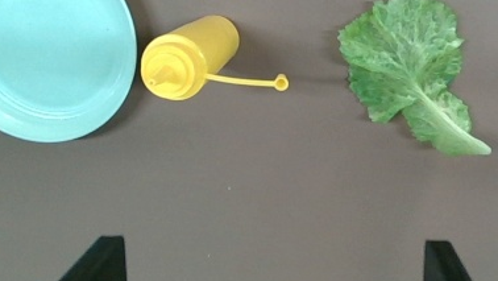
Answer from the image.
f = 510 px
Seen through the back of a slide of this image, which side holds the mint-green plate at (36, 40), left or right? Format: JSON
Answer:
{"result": "right"}
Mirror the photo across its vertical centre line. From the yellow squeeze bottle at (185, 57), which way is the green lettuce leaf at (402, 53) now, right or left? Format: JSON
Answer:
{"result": "left"}
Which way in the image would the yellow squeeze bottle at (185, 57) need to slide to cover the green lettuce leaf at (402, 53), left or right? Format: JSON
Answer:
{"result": "right"}
